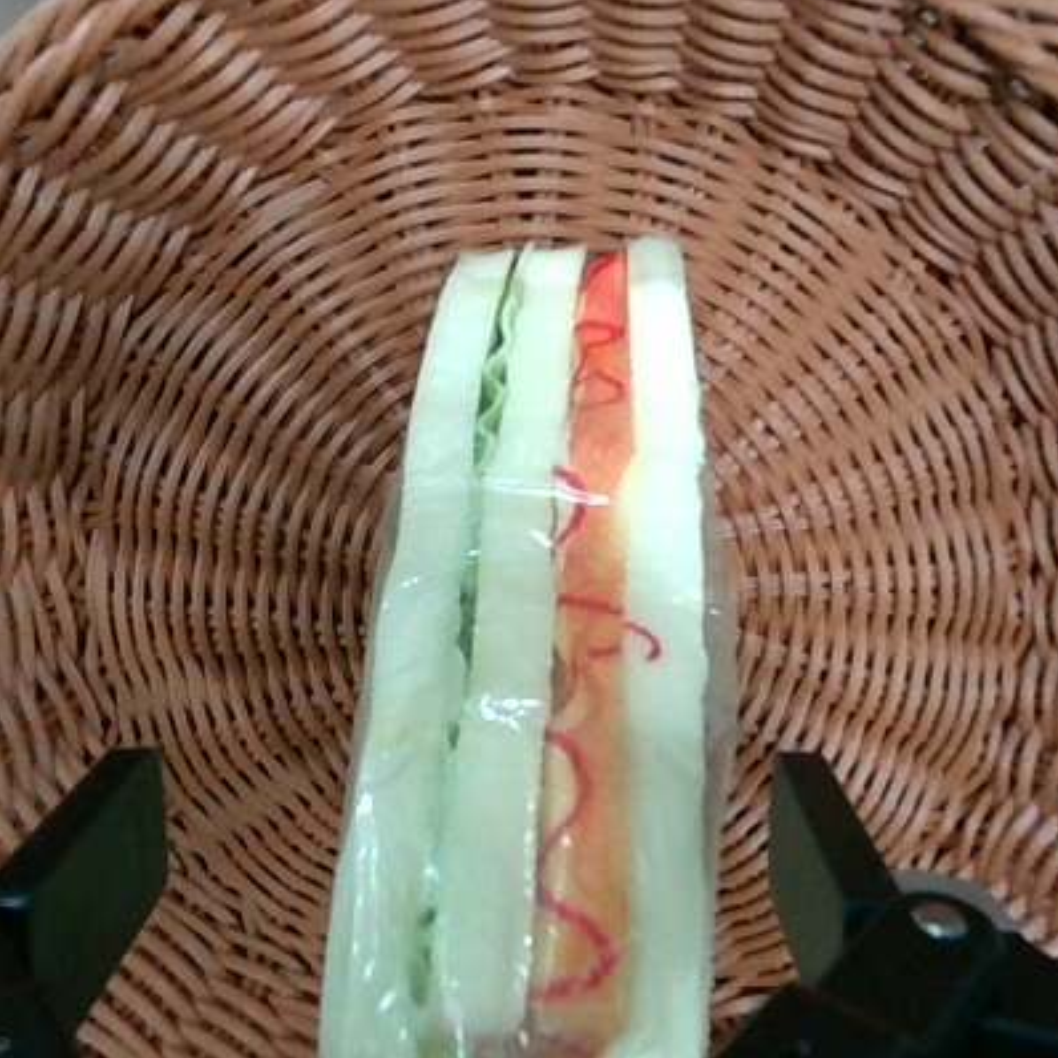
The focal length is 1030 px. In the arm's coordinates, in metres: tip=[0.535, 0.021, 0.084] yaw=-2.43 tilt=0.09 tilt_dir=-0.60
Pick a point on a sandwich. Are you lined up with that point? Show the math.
Sandwich: pixel (554, 660)
Going straight down, the gripper lands at: (475, 766)
Gap right in the picture ≈ 0.013 m
Gap up in the picture ≈ 0.020 m
Picture right, in the arm's axes = (cos(yaw), sin(yaw)) = (cos(-2.43), sin(-2.43)) = (-0.757, -0.653)
Picture up, in the arm's axes = (-sin(yaw), cos(yaw)) = (0.653, -0.757)
Move = gap right · picture right + gap up · picture up = 0.013 · (-0.757, -0.653) + 0.020 · (0.653, -0.757) = (0.003, -0.024) m
New position = tip + move = (0.535, 0.021) + (0.003, -0.024) = (0.538, -0.003) m
Distance to move = √(0.003² + (-0.024)²) = 0.024 m
Lined up (within 0.02 m)? 0.024 ≥ 0.02, so no
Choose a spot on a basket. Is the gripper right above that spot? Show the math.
Basket: pixel (974, 315)
Going straight down, the gripper lands at: (475, 766)
Gap right in the picture ≈ 0.103 m
Gap up in the picture ≈ 0.072 m
Picture right, in the arm's axes = (cos(yaw), sin(yaw)) = (cos(-2.43), sin(-2.43)) = (-0.757, -0.653)
Picture up, in the arm's axes = (-sin(yaw), cos(yaw)) = (0.653, -0.757)
Move = gap right · picture right + gap up · picture up = 0.103 · (-0.757, -0.653) + 0.072 · (0.653, -0.757) = (-0.031, -0.122) m
New position = tip + move = (0.535, 0.021) + (-0.031, -0.122) = (0.504, -0.101) m
Distance to move = √((-0.031)² + (-0.122)²) = 0.126 m
Lined up (within 0.02 m)? 0.126 ≥ 0.02, so no
